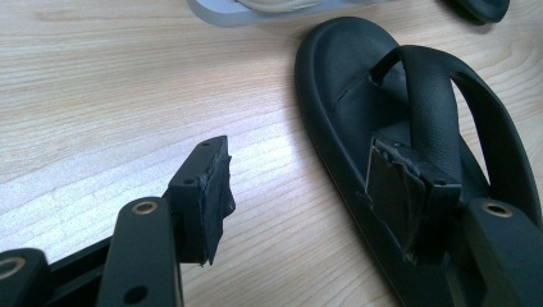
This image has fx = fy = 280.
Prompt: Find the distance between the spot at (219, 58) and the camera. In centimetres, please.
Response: The spot at (219, 58) sits about 19.1 centimetres away.

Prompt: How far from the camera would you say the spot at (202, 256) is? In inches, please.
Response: The depth is 3.0 inches.

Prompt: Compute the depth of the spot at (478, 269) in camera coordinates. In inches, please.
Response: 2.4 inches, roughly.

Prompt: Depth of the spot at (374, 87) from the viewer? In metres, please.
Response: The camera is 0.205 metres from the spot at (374, 87).

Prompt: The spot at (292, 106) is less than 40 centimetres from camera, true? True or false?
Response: True

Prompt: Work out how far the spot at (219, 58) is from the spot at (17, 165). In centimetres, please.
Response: ~12.7 centimetres

